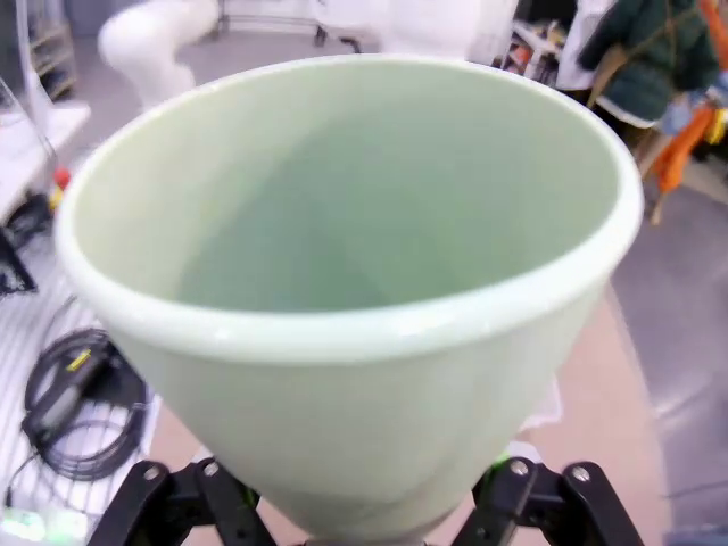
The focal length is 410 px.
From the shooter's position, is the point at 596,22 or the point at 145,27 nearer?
the point at 145,27

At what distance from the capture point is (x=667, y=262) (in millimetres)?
2205

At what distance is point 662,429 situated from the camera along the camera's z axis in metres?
1.442

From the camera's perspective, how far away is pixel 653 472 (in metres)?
0.405

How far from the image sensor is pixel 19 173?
0.668 m

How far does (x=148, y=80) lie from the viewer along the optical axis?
0.562 metres

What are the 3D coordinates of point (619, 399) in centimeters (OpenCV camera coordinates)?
(33.9, 15.1, 46.7)

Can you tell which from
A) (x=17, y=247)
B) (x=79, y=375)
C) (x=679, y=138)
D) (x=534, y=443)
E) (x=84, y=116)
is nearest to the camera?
(x=534, y=443)

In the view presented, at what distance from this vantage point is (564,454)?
41.2 centimetres

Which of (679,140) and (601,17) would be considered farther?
(679,140)

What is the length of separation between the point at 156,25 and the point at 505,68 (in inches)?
121.85

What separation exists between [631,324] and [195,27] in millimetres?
2148

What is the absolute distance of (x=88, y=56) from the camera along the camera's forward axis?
2.897 meters

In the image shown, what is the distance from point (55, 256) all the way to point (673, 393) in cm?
236.8

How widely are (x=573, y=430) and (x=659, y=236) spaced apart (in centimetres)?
270.0

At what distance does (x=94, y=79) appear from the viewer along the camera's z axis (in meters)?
2.568

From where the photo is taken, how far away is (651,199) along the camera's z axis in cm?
263.7

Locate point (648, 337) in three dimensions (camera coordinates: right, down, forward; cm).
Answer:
(145.4, 25.9, 176.7)

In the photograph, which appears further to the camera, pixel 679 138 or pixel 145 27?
pixel 679 138

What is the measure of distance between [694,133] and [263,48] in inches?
134.08

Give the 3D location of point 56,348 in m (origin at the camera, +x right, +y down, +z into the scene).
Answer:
(-0.475, 0.095, 0.504)

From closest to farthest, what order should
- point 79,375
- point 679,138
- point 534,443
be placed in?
point 534,443, point 79,375, point 679,138

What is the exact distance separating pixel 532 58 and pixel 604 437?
109.82 inches
